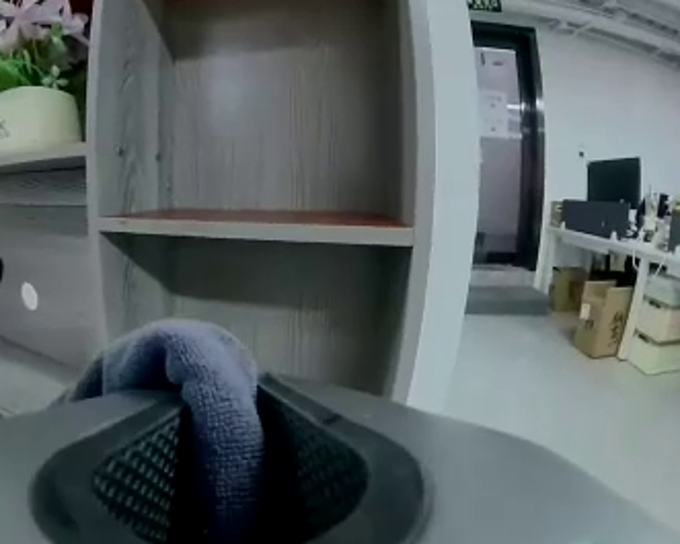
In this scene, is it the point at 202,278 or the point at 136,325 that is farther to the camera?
the point at 202,278

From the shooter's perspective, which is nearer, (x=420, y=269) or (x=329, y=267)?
(x=420, y=269)

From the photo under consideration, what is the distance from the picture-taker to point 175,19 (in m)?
0.262

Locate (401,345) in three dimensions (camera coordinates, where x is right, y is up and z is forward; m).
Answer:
(0.044, -0.052, 0.230)

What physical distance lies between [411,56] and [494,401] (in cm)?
205.0

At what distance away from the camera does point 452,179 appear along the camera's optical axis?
1.051 ft

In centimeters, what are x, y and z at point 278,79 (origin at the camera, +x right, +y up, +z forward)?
(-5.6, 20.7, 29.2)

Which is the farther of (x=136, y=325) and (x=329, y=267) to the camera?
(x=329, y=267)

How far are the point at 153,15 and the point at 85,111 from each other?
0.147 meters

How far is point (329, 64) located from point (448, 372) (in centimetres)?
37.2

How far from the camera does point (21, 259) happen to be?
34.0 cm

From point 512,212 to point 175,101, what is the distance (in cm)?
332.7

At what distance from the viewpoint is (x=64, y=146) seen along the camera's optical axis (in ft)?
0.593

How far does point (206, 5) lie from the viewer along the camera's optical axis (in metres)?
0.262

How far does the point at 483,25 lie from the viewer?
249.4 cm

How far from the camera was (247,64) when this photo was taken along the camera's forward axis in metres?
0.286

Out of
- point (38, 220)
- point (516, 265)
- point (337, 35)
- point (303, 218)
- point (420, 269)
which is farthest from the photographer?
point (516, 265)

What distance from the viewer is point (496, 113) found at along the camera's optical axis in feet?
9.065

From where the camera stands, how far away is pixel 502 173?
2923 mm

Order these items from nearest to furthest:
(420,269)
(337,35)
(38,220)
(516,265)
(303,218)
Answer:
(420,269), (303,218), (337,35), (38,220), (516,265)

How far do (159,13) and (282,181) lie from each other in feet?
0.801

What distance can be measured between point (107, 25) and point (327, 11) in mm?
228

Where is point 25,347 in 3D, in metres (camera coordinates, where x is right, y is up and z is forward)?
(-0.555, -0.169, 0.382)
